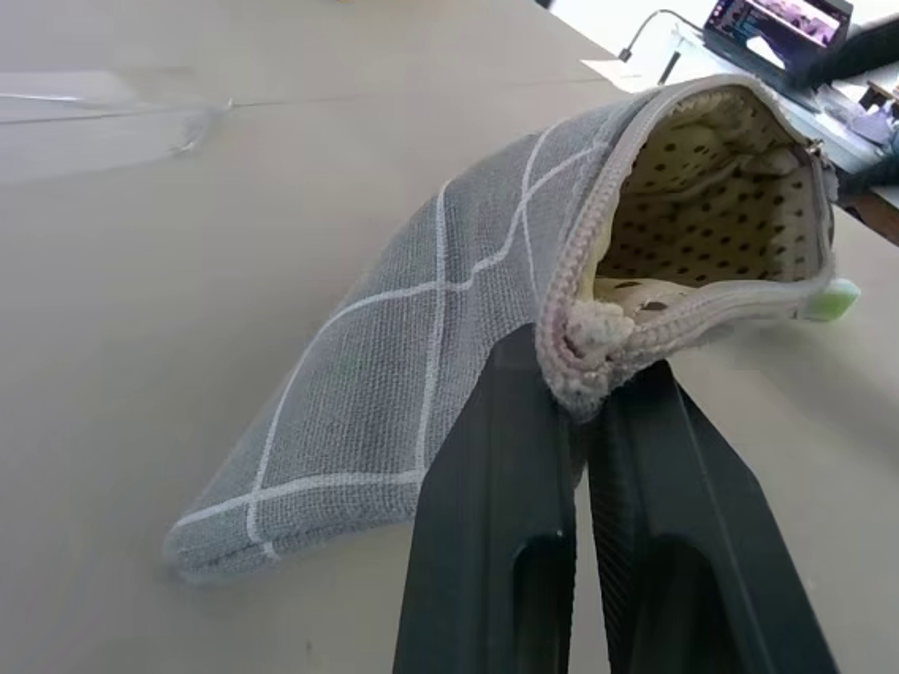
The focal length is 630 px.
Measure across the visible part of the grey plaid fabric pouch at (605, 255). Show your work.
Actual size ≈ 13.5 cm
Edges: (234, 450), (812, 147)
Apparent size = sqrt((812 - 234)^2 + (450 - 147)^2) = 653 px
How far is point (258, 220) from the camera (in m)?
0.21
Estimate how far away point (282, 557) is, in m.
0.12
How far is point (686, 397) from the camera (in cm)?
7.0
